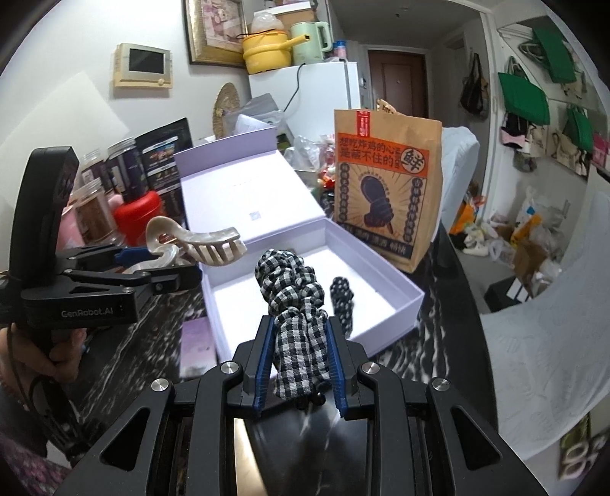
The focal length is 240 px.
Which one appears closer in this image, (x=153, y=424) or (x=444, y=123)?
(x=153, y=424)

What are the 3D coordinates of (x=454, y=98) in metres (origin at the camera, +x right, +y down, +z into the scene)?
(1.765, -1.856, 1.765)

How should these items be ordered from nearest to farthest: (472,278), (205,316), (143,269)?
(143,269) → (205,316) → (472,278)

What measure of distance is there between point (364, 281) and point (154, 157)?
0.482 metres

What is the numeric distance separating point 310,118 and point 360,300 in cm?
93.7

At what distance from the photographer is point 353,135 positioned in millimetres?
291

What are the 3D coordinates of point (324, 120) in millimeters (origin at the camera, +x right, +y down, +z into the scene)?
(108, -632, 926)

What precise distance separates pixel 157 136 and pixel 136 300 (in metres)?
0.456

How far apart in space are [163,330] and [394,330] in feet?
1.044

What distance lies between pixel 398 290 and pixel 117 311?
282mm

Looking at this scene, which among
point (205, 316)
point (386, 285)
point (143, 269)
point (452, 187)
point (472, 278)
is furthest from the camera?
point (472, 278)

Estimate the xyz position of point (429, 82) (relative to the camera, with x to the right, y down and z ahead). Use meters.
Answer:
(1.927, -2.640, 2.344)

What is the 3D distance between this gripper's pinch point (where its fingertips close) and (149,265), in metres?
0.122

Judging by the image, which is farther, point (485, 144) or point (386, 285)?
point (485, 144)

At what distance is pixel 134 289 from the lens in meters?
0.113

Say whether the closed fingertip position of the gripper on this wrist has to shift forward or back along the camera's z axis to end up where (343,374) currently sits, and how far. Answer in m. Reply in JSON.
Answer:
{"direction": "back", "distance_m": 0.056}

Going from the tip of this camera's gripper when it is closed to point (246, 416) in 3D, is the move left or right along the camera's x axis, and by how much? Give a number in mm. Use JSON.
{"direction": "left", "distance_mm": 19}

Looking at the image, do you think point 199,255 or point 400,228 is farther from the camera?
point 400,228

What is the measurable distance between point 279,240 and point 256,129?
1.256ft

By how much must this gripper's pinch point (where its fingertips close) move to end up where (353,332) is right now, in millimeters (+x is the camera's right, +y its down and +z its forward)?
(63, 51, 140)

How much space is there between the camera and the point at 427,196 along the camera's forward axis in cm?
26.5

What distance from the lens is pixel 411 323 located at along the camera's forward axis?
0.254m

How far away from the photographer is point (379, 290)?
0.311 m

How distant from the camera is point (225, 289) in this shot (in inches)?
14.06

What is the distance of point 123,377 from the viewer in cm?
23.1

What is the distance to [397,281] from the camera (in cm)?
27.2

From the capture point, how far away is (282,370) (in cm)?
9.9
